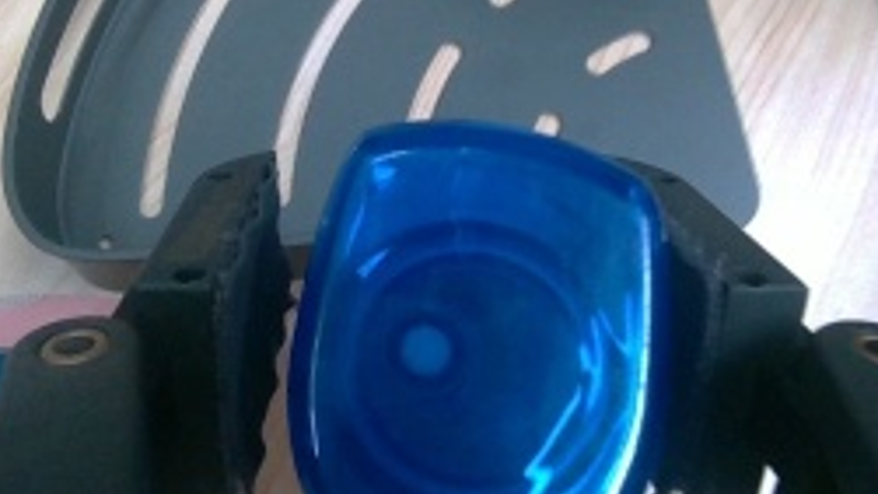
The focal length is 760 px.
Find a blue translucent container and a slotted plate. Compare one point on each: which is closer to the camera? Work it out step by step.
Blue translucent container: pixel (473, 394), depth ≈ 8.2 cm
Slotted plate: pixel (330, 1), depth ≈ 26.3 cm
Depths: 8.2 < 26.3
Closer to the camera: blue translucent container
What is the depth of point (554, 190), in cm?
8.7
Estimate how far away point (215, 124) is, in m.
0.249
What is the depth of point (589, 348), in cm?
8.2
